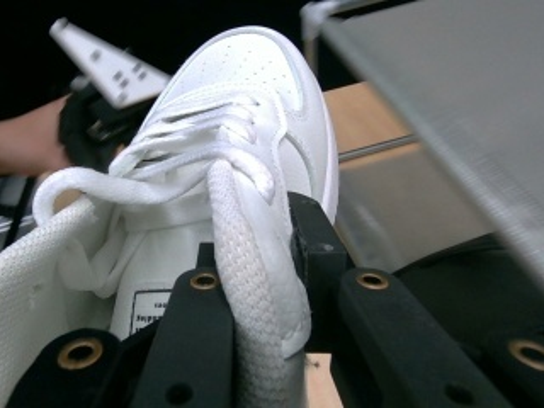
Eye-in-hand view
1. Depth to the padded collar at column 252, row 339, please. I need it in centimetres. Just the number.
6.5
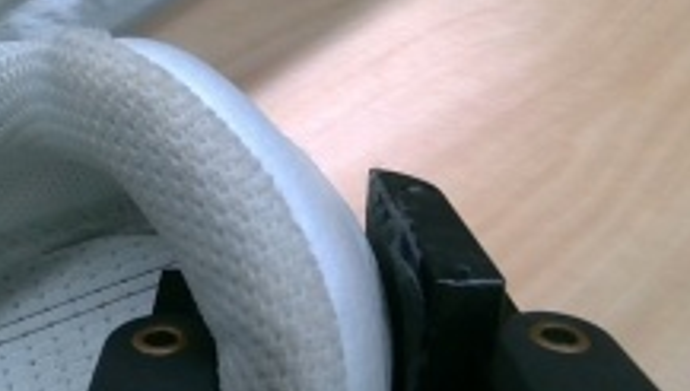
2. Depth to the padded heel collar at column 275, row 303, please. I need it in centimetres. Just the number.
6.8
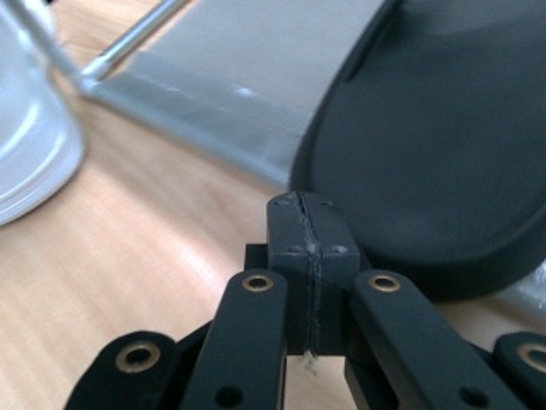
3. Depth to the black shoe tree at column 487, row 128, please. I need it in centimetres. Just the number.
12.0
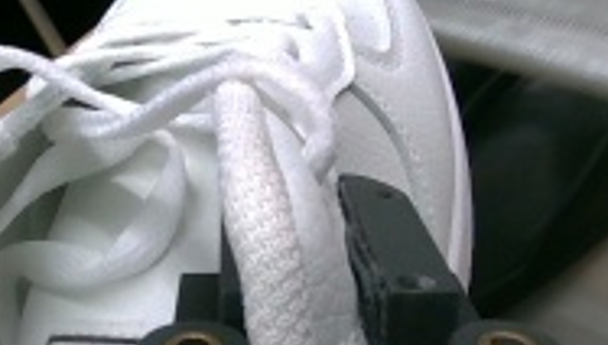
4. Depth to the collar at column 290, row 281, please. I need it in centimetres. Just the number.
8.1
